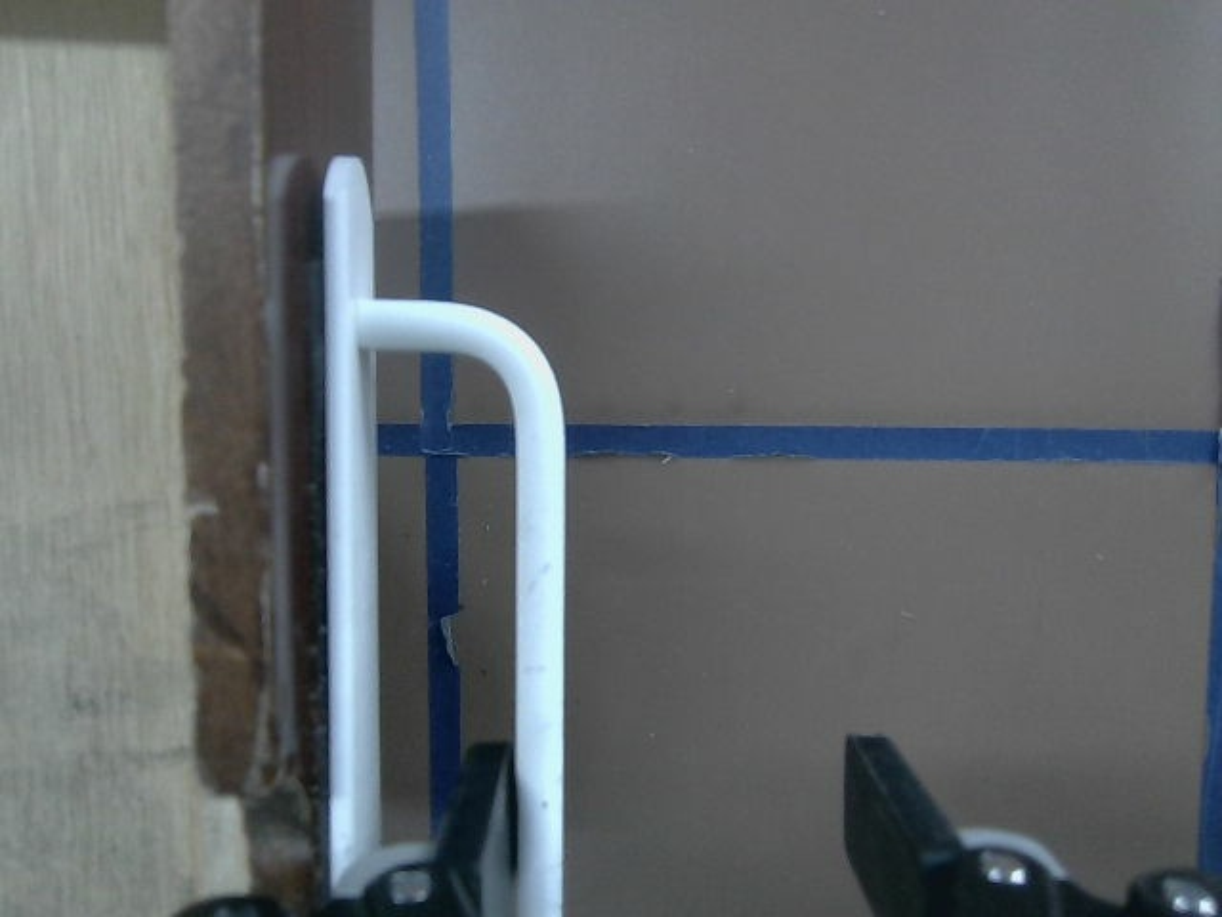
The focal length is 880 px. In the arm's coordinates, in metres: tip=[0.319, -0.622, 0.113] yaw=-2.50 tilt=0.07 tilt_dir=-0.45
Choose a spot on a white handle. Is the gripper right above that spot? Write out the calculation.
White handle: at (363, 323)
Spot straight below the gripper: (668, 639)
Gap right in the picture ≈ -0.047 m
Gap up in the picture ≈ 0.080 m
Picture right, in the arm's axes = (cos(yaw), sin(yaw)) = (cos(-2.50), sin(-2.50)) = (-0.801, -0.598)
Picture up, in the arm's axes = (-sin(yaw), cos(yaw)) = (0.598, -0.801)
Move = gap right × picture right + gap up × picture up = -0.047 × (-0.801, -0.598) + 0.080 × (0.598, -0.801) = (0.085, -0.036) m
Goal = tip + move = (0.319, -0.622) + (0.085, -0.036) = (0.404, -0.658) m
Distance to move = √(0.085² + (-0.036)²) = 0.092 m
Lined up (within 0.02 m)? 0.092 ≥ 0.02, so no
